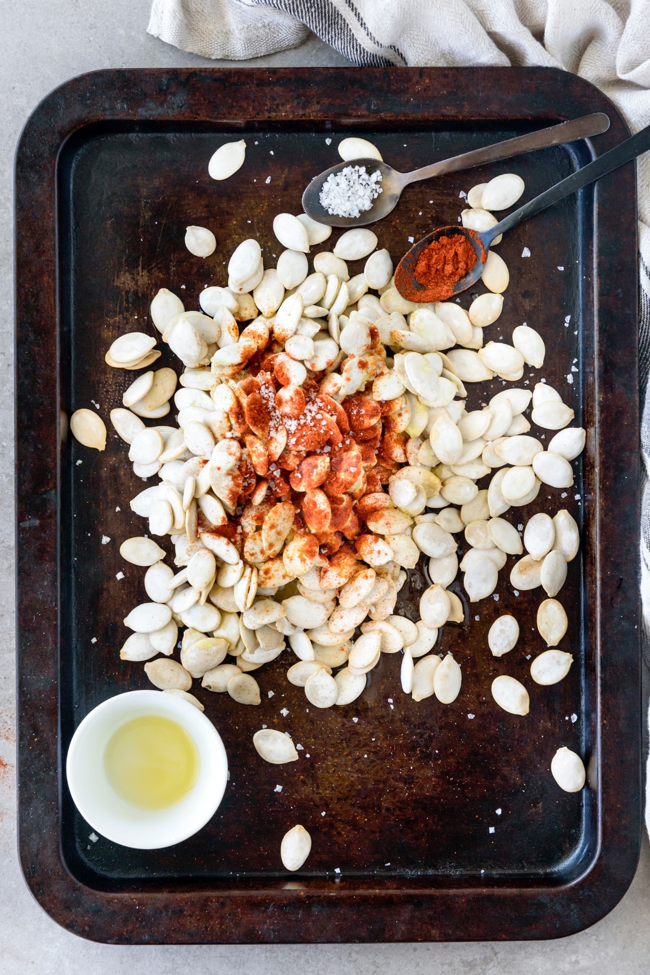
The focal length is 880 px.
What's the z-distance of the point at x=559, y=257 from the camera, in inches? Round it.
16 in
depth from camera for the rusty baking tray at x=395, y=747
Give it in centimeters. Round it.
41 cm
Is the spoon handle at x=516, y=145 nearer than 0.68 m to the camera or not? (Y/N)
Y
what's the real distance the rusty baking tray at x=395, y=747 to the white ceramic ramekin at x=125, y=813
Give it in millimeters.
124 mm
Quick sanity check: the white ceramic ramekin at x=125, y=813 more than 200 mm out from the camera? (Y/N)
Y
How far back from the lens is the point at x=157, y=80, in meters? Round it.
0.40 m
